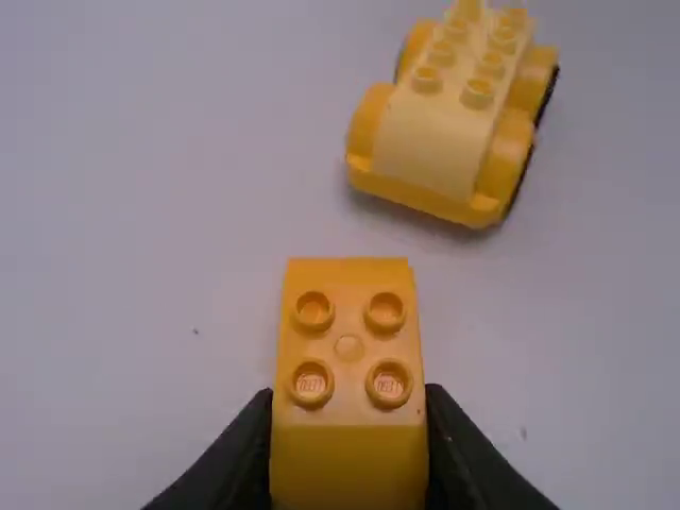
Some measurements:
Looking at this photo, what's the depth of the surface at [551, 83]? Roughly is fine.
Its depth is about 0.16 metres.
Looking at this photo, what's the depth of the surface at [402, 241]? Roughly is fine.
Its depth is about 0.14 metres.
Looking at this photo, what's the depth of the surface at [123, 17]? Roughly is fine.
Its depth is about 0.23 metres.
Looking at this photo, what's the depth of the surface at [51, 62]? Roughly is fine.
Its depth is about 0.20 metres.
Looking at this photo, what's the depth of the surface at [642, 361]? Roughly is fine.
Its depth is about 0.12 metres.
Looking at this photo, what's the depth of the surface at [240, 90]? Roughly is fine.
Its depth is about 0.19 metres.
